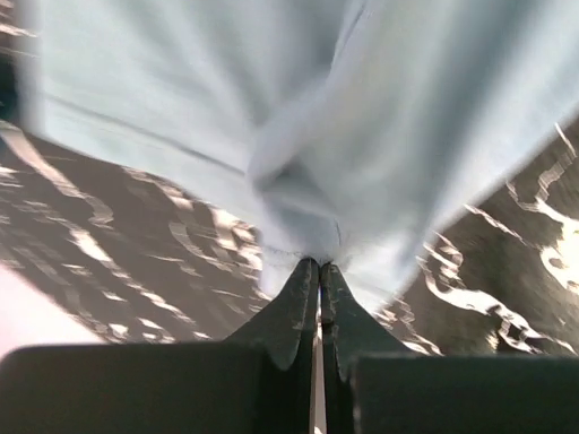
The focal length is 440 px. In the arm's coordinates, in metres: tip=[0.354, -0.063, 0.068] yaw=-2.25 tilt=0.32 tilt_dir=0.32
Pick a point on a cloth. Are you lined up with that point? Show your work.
Cloth: at (342, 90)
Spot straight below the gripper: (358, 179)
Gap right in the picture ≈ -0.008 m
Gap up in the picture ≈ 0.040 m
Picture right, in the arm's axes = (cos(yaw), sin(yaw)) = (cos(-2.25), sin(-2.25)) = (-0.628, -0.778)
Picture up, in the arm's axes = (-sin(yaw), cos(yaw)) = (0.778, -0.628)
Move = gap right · picture right + gap up · picture up = -0.008 · (-0.628, -0.778) + 0.040 · (0.778, -0.628) = (0.036, -0.019) m
Goal = tip + move = (0.354, -0.063) + (0.036, -0.019) = (0.390, -0.082) m
Distance to move = √(0.036² + (-0.019)²) = 0.041 m
Lined up (within 0.02 m)? 0.041 ≥ 0.02, so no
